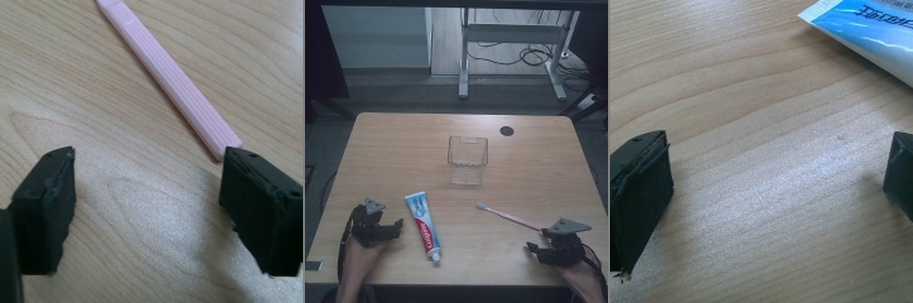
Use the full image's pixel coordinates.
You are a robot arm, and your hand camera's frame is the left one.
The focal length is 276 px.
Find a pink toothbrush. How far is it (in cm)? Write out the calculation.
Position in the image: (169, 76)
Edges: (157, 82), (177, 66)
Apparent size = sqrt((177 - 157)**2 + (82 - 66)**2) = 26 px
Actual size ~ 1.2 cm
Depth = focal length * actual size / apparent size = 276 * 1.2 / 26 = 12.7 cm
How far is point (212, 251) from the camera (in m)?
0.101
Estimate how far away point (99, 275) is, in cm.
9.7
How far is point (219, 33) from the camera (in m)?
0.151
